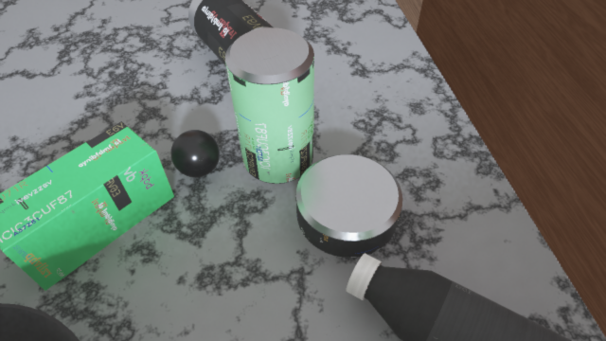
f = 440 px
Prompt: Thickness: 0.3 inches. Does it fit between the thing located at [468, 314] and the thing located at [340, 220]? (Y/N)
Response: Y

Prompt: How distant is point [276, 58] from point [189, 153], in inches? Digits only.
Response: 4.6

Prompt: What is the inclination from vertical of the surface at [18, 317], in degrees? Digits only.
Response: 23

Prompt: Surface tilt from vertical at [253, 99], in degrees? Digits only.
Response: 0

